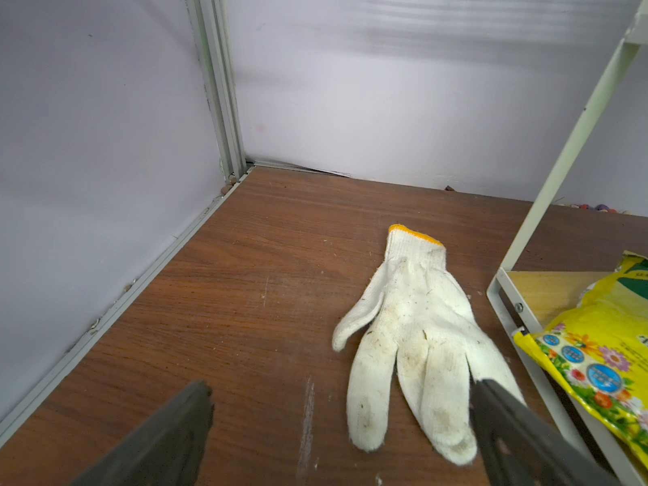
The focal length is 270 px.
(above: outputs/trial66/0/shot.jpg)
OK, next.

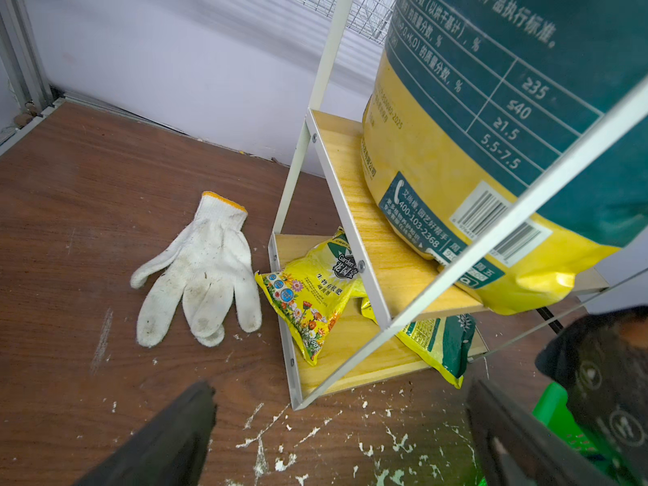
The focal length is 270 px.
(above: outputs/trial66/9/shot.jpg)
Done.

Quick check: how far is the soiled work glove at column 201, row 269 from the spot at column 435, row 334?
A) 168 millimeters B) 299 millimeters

B)

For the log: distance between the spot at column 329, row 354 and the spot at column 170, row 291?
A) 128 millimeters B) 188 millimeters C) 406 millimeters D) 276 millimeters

B)

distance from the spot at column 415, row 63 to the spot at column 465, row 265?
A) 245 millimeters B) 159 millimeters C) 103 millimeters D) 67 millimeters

C)

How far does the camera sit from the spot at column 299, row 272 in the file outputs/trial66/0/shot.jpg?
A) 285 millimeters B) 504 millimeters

A)

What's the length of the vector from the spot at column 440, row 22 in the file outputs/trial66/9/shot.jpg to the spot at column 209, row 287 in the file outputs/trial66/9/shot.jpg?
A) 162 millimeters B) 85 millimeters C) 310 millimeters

C)

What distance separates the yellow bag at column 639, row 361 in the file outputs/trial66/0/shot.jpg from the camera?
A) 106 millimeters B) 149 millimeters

B)

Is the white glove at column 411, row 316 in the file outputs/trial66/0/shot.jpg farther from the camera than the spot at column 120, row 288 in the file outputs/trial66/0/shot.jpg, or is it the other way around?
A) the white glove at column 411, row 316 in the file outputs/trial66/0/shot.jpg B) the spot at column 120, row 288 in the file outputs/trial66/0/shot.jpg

B)

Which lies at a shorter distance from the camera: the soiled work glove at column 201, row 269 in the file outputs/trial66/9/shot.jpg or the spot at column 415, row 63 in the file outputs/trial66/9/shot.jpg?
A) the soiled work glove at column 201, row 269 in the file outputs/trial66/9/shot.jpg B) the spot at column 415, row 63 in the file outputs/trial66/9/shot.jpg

B)

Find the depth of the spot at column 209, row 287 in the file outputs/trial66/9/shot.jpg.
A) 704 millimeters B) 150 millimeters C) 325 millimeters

C)

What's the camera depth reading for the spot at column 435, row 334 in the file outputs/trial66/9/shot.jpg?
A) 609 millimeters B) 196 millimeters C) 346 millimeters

C)

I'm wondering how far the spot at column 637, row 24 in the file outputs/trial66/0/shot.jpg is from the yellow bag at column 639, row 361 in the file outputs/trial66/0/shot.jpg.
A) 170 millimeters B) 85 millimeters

A)

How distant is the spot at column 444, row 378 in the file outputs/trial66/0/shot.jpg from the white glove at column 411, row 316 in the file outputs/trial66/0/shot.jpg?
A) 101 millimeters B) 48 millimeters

B)

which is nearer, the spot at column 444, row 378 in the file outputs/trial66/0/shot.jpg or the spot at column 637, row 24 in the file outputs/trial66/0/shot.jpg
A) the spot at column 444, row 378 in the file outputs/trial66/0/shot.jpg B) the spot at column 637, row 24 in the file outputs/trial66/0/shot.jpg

B)

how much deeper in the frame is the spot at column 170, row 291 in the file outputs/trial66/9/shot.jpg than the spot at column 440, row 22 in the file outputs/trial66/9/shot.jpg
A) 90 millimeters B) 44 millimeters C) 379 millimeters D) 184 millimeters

D)

